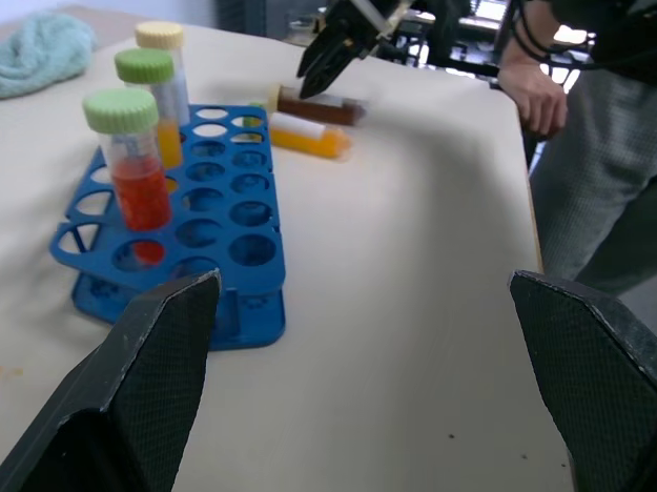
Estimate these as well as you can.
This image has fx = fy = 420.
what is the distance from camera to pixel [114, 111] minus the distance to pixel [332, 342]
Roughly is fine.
About -5 cm.

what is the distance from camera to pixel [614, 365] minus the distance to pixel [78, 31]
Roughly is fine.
About -46 cm.

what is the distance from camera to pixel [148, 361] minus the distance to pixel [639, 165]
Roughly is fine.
About -59 cm.

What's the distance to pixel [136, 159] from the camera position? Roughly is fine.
About 22 cm.

